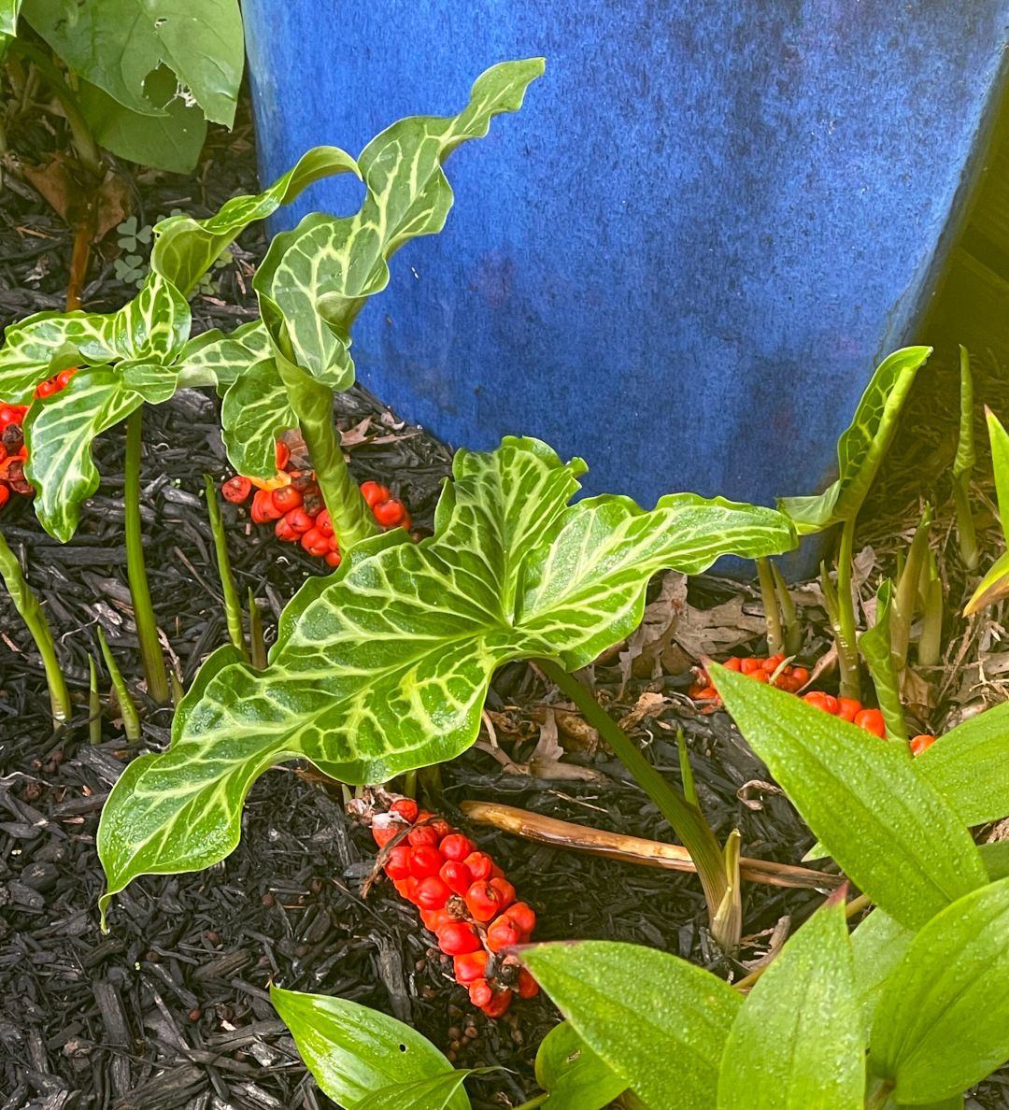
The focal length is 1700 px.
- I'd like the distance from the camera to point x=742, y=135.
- Roughly 0.655 m.
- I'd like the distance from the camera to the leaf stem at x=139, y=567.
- Roughly 0.672 m.
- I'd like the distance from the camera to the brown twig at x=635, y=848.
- Roughly 0.671 m.
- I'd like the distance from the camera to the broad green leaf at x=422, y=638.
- Roughly 0.570 m.
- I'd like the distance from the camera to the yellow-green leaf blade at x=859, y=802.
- Roughly 0.427 m.
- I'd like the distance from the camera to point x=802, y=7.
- Roughly 0.621 m.
